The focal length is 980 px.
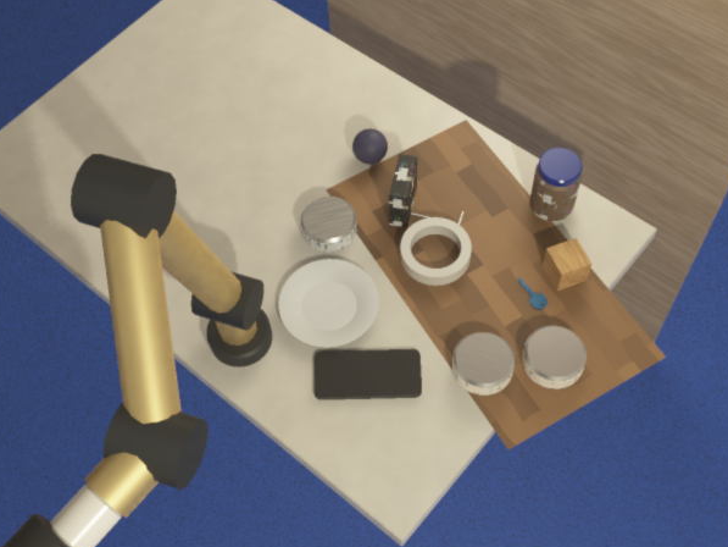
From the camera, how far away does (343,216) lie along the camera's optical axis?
148.6 cm

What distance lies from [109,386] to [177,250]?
1.478 meters

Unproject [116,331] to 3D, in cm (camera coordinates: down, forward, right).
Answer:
(5.5, 92.6, -23.6)

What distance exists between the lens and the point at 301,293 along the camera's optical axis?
145.4 centimetres

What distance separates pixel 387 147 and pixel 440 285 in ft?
0.816

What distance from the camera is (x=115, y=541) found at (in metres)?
2.225

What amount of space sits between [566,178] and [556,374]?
0.286 m

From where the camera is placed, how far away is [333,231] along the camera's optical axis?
1.473m

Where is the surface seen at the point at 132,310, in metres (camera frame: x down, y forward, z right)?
(0.035, 0.916, -0.218)

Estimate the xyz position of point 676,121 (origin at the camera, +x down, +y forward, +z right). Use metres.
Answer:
(-0.273, 1.775, 0.560)

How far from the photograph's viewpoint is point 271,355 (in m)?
1.411

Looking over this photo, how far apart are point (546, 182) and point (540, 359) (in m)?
0.264

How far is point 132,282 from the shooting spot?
3.007ft

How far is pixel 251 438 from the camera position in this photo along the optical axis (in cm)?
233.9

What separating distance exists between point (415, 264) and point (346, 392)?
221 mm

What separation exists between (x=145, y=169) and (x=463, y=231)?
659 mm

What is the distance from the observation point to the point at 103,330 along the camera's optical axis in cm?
250.4

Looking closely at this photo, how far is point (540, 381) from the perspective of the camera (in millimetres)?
1357
